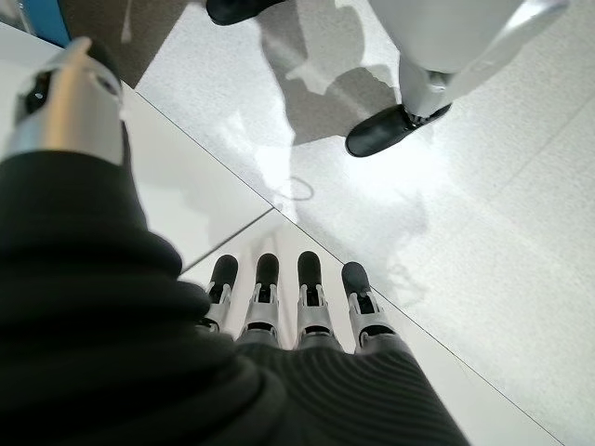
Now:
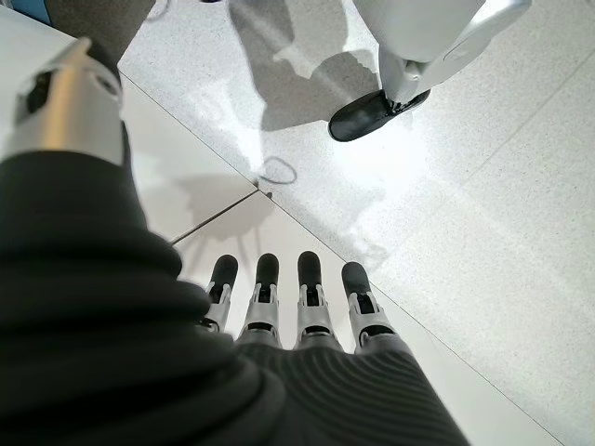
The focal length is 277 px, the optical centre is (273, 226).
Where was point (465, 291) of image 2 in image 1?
[496, 314]
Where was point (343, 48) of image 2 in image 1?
[359, 64]
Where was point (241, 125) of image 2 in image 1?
[256, 143]
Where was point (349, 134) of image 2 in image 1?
[366, 149]
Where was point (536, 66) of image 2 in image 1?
[564, 76]
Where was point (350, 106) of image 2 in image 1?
[368, 121]
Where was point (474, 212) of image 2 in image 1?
[504, 229]
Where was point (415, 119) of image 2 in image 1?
[436, 133]
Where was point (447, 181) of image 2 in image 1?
[473, 197]
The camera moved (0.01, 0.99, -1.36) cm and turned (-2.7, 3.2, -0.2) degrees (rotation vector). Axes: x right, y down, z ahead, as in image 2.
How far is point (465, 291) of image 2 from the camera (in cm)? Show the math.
In image 1: (496, 314)
Lens distortion: small
Corrected for the turn = (496, 314) rotated by (2.7, -3.2, 0.2) degrees = (469, 297)
Parallax in y = 297 - 291 = 6 px, too small to triangulate
Depth ≈ 59.2 cm
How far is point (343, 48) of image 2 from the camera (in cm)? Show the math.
In image 1: (359, 64)
Lens distortion: small
Corrected for the turn = (359, 64) rotated by (2.7, -3.2, 0.2) degrees = (345, 49)
Parallax in x = 345 - 343 = 2 px, too small to triangulate
Depth ≈ 51.6 cm
